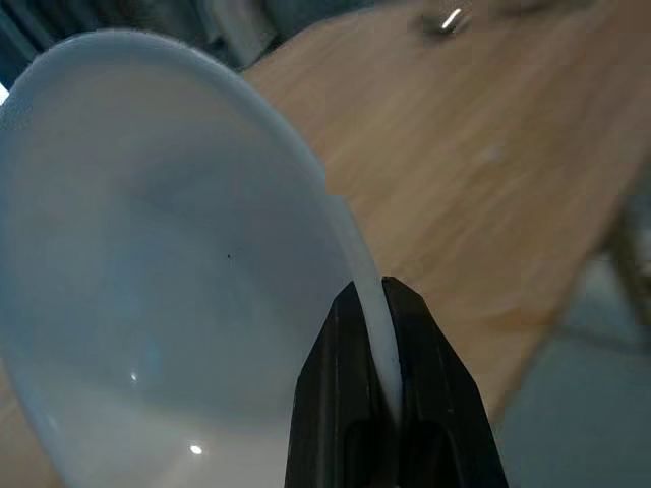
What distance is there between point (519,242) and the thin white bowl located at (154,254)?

approx 7.9 inches

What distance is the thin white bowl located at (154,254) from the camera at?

Approximately 5.3 inches.

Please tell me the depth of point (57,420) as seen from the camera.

Close to 5.7 inches.

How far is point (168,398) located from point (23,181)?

Roughly 3.3 inches in a straight line.

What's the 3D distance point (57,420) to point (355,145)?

12.2 inches

